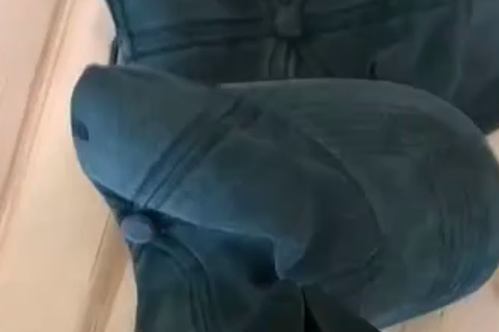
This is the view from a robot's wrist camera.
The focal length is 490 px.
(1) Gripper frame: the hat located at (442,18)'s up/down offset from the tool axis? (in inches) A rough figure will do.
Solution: up: 3 inches
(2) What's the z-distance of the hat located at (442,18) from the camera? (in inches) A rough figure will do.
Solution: 11 inches
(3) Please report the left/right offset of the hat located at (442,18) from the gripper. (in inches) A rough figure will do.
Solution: right: 4 inches
